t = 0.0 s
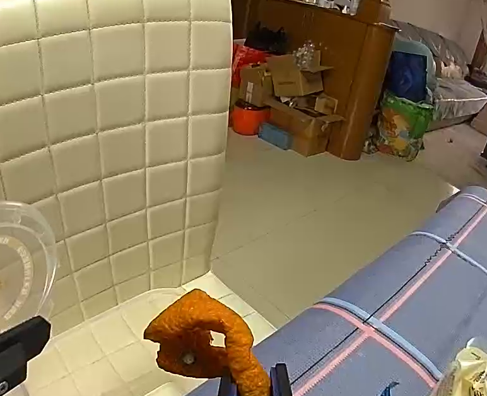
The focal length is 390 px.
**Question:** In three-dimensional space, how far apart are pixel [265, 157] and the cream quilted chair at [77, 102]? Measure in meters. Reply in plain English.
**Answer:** The distance is about 1.80 m.

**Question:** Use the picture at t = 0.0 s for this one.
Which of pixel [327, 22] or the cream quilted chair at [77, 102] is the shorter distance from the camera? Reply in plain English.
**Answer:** It's the cream quilted chair at [77, 102].

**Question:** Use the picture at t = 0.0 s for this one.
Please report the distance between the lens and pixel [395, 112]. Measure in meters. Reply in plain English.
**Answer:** That's 2.39 m.

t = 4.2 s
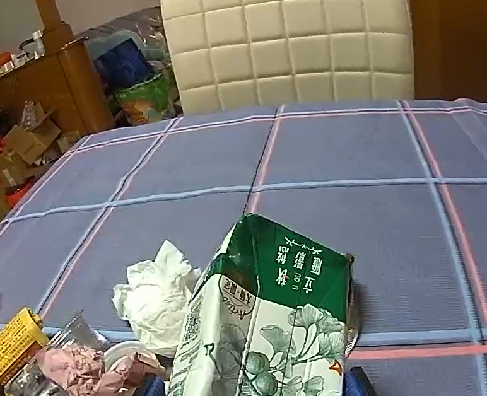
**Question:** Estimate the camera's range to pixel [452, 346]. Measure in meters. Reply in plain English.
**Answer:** Close to 0.18 m.

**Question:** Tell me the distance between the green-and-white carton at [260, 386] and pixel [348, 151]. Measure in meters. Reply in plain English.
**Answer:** About 0.31 m apart.

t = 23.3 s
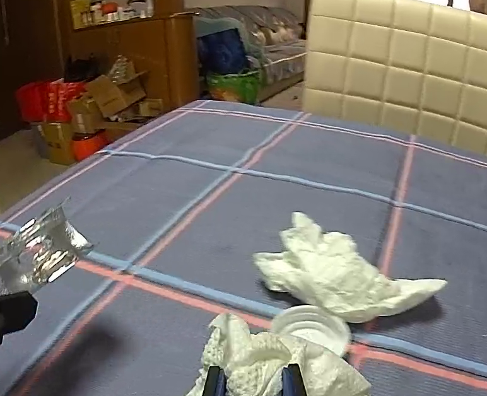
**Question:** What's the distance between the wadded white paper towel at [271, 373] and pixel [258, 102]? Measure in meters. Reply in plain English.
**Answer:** 2.89 m

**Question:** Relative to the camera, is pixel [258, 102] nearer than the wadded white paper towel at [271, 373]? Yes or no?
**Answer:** No

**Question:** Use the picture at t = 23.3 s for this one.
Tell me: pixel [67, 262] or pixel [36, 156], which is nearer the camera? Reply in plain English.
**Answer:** Going with pixel [67, 262].

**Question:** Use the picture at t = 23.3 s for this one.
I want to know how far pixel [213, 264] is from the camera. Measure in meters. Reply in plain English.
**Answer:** Pixel [213, 264] sits about 0.25 m away.

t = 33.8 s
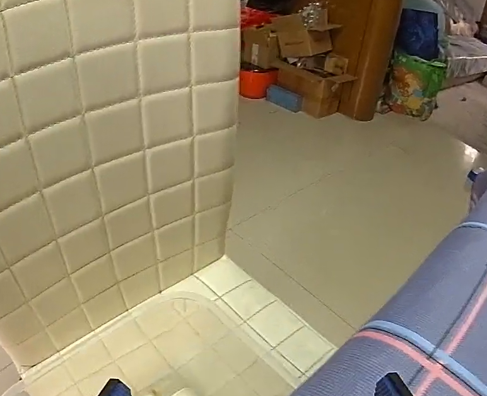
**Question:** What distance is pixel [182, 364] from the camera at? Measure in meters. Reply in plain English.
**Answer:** The camera is 0.49 m from pixel [182, 364].

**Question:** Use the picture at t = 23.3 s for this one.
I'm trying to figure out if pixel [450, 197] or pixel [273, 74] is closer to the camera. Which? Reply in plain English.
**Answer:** Should be pixel [450, 197].

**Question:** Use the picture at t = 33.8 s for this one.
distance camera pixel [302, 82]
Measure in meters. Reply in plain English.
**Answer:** Close to 2.12 m.

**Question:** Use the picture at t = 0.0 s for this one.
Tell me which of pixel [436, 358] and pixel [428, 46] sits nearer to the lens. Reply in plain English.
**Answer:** Pixel [436, 358], it seems.

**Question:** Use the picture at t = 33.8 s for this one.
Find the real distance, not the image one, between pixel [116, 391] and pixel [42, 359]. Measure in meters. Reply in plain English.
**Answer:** They're about 0.47 m apart.

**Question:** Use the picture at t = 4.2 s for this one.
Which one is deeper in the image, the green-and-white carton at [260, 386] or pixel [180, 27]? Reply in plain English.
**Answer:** Pixel [180, 27] is deeper.

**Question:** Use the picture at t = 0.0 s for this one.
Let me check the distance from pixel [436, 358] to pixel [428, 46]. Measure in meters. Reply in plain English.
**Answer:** Approximately 4.54 m.

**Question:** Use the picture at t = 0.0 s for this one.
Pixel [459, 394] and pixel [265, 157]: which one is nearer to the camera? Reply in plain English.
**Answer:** I'd say pixel [459, 394].

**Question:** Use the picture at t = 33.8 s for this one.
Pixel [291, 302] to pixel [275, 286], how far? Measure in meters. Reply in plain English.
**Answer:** The distance is about 0.08 m.

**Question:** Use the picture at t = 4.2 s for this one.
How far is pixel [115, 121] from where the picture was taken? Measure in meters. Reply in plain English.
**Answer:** The camera is 2.51 m from pixel [115, 121].

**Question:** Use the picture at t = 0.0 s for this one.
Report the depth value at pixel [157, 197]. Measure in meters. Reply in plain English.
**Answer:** Approximately 0.54 m.

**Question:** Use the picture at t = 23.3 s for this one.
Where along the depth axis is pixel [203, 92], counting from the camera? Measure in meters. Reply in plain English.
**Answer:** Pixel [203, 92] sits about 2.63 m away.

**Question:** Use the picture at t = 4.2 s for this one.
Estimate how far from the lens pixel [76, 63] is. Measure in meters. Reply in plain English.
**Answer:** Approximately 2.03 m.

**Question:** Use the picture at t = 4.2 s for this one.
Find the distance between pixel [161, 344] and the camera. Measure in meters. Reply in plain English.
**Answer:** About 0.20 m from the camera.

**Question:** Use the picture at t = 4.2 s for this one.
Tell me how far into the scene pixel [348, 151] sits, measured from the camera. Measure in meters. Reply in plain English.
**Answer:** 0.37 m from the camera.

